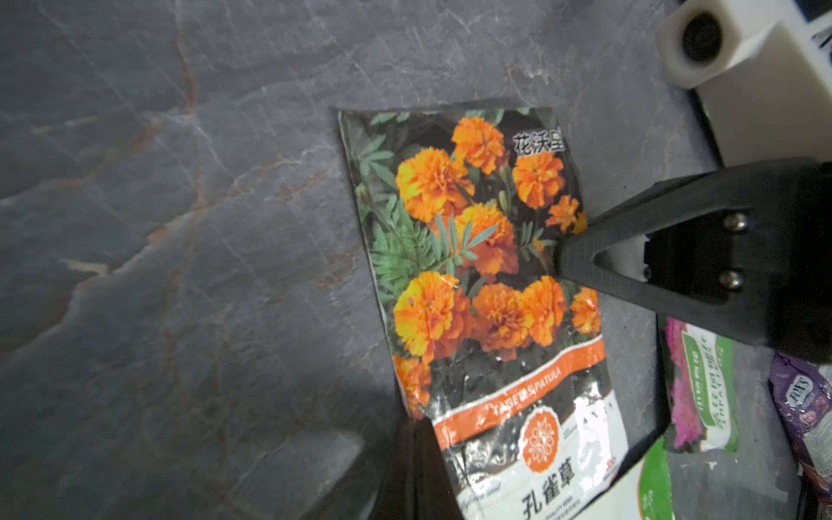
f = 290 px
- Does the end effector have to travel left to line up with the green packet at column 639, row 497? True or false?
- False
- State the up/down offset of the green packet at column 639, row 497 from the gripper's pointing line in the end effector's frame. No need to be exact.
- Target offset 4 inches down.
- how far till the fingertips are even with the green packet at column 639, row 497
No need to be exact.
- Still 1 inch.
